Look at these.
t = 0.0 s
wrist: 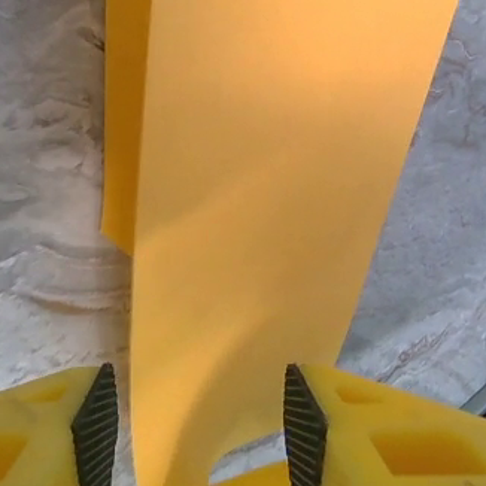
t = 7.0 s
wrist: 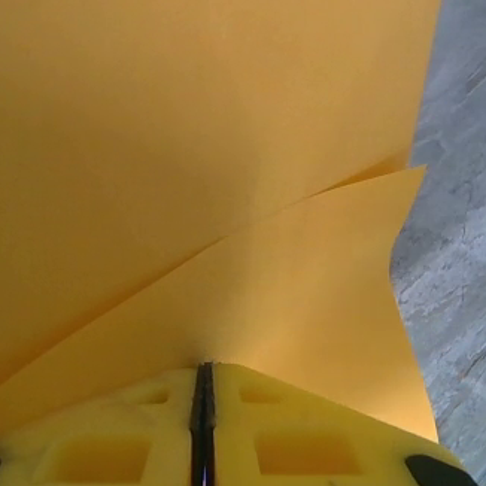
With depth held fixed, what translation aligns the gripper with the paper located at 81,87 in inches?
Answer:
The end effector points straight at the paper located at 81,87 after shifting 0.5 inches left and 2.1 inches up.
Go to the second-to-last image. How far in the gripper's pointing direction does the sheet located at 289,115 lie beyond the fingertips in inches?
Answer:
The approach depth from the fingertips to the sheet located at 289,115 is about 2.2 inches.
